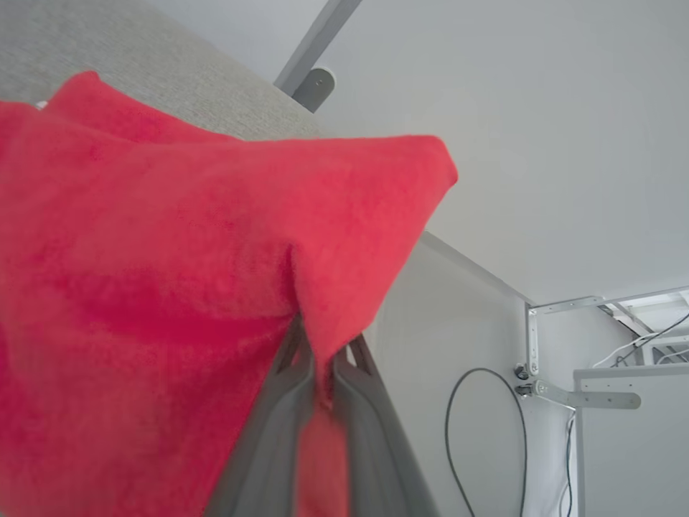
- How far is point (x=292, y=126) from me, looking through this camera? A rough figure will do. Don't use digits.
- thirty-two centimetres
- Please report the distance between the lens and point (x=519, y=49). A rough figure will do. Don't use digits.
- forty-eight centimetres
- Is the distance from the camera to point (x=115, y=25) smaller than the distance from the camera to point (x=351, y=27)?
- yes
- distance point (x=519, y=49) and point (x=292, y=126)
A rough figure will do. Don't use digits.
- thirty-six centimetres
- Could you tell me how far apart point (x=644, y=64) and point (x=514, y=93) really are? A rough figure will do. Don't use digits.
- sixteen centimetres
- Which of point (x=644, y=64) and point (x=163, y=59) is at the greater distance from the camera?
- point (x=644, y=64)
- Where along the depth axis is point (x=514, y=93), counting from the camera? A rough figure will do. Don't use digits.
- fifty-four centimetres
